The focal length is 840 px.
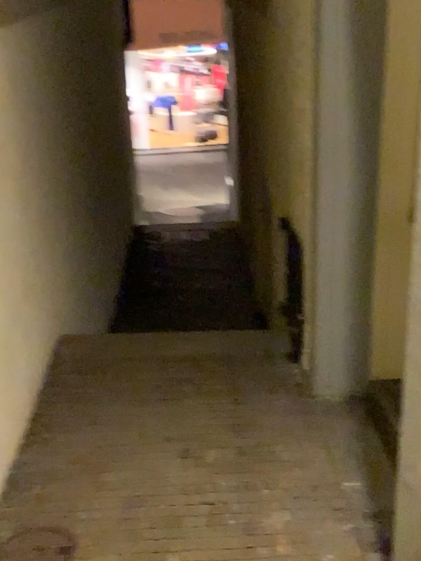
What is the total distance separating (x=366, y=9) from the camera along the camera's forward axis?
352 centimetres

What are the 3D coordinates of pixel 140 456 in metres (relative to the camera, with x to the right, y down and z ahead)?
(-0.30, 0.76, 3.64)

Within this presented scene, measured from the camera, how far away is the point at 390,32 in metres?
3.47

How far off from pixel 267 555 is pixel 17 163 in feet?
6.58

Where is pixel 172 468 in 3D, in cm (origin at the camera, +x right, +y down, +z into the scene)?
(-16, 79, 354)

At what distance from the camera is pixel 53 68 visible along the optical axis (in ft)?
15.2

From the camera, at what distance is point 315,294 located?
406 cm

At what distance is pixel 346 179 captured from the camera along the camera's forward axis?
3.74 metres

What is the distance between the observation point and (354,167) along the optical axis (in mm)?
3711

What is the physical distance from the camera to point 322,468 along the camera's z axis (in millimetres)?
3482

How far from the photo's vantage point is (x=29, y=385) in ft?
12.8

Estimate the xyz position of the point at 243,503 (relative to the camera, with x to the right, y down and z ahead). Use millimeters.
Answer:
(129, 878, 3274)

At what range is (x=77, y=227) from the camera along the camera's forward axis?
4976 millimetres
